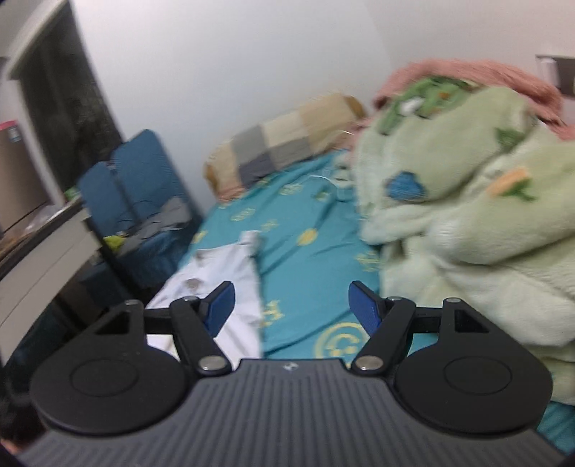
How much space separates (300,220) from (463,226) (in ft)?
1.71

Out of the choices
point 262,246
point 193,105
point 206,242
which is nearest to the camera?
point 262,246

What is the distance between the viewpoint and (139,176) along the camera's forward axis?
139.6cm

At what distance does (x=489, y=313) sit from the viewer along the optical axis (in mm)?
172

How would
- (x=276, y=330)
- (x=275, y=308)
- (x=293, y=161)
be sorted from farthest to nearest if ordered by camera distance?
(x=293, y=161) > (x=275, y=308) > (x=276, y=330)

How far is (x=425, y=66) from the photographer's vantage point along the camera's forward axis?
0.42 metres

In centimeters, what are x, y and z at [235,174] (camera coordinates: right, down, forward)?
(-24.8, -20.7, 115.9)

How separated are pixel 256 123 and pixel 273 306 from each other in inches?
43.71

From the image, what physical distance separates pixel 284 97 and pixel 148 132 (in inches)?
31.75

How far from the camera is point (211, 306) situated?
0.10 m

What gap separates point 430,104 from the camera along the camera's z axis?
1.142ft

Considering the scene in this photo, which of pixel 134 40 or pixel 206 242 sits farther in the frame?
pixel 134 40

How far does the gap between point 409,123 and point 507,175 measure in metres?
0.21

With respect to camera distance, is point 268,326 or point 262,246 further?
point 262,246

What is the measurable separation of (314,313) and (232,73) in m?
1.28

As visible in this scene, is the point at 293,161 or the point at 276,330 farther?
the point at 293,161

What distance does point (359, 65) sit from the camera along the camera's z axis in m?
1.20

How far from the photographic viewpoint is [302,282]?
18.86 inches

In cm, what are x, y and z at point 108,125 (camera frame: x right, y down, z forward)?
(-120.5, -62.4, 137.4)

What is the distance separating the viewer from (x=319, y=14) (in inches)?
42.49

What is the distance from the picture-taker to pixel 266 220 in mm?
790

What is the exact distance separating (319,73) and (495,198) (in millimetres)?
1284

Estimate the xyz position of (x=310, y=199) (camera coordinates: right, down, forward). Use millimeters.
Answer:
(56, -63, 776)
